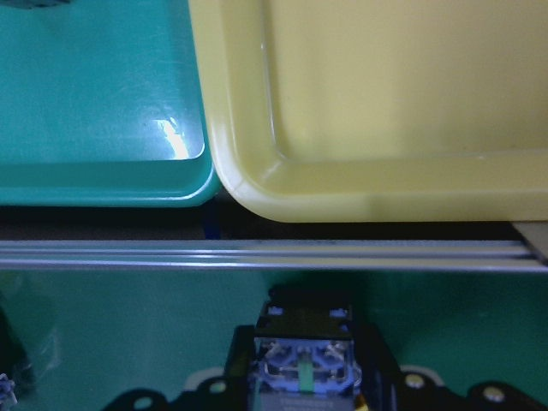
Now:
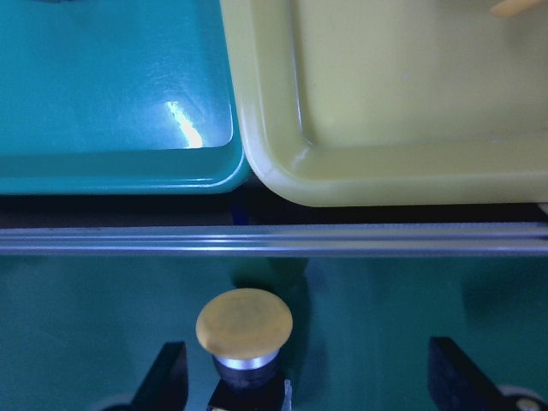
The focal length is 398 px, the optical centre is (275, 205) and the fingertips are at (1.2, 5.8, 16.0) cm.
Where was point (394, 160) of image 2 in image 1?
[367, 175]
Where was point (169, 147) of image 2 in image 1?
[141, 159]
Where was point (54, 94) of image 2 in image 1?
[23, 102]
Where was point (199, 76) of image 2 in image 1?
[171, 86]
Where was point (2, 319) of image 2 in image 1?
out of view
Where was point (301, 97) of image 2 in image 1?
[275, 109]
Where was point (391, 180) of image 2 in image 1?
[363, 195]
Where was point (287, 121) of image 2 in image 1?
[259, 133]
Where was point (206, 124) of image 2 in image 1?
[178, 136]
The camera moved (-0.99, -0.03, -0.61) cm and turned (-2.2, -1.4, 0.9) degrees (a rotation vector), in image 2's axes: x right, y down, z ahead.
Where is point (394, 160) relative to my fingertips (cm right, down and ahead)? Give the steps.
Match in image 1: (367, 175)
Lens distortion: small
Corrected for the turn = (367, 175) rotated by (2.2, 1.4, -0.9) degrees = (377, 158)
Parallax in x = 377 - 394 = -17 px
Pixels from centre = 377 - 275 = 102 px
Depth = (focal length * move right - pixels from centre * move ahead) / parallax = (398 * (-0.99) - 102 * (-0.61)) / (-17) = (-394.02 - (-62.22)) / (-17) = -331.8 / (-17) = 19.5 cm
Right of the camera = (x - centre x) * depth / focal length = (394 - 275) * 19.5 / 398 = 5.8 cm
Down from the camera = (y - centre y) * depth / focal length = (160 - 205) * 19.5 / 398 = -2.2 cm
Offset = (right, down, depth) - fingertips = (5.8, -2.2, 19.5) - (1.2, 5.8, 16.0) = (4.6, -8.0, 3.5) cm
Would closing now pinch that exact spot? no
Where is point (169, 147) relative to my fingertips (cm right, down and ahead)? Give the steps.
Match in image 1: (141, 159)
Lens distortion: small
Corrected for the turn = (141, 159) rotated by (2.2, 1.4, -0.9) degrees = (150, 146)
Parallax in x = 150 - 169 = -19 px
Pixels from centre = 150 - 275 = -125 px
Depth = (focal length * move right - pixels from centre * move ahead) / parallax = (398 * (-0.99) - (-125) * (-0.61)) / (-19) = (-394.02 - 76.25) / (-19) = -470.27 / (-19) = 24.8 cm
Right of the camera = (x - centre x) * depth / focal length = (169 - 275) * 24.8 / 398 = -6.6 cm
Down from the camera = (y - centre y) * depth / focal length = (147 - 205) * 24.8 / 398 = -3.6 cm
Offset = (right, down, depth) - fingertips = (-6.6, -3.6, 24.8) - (1.2, 5.8, 16.0) = (-7.8, -9.4, 8.8) cm
Would closing now pinch that exact spot? no
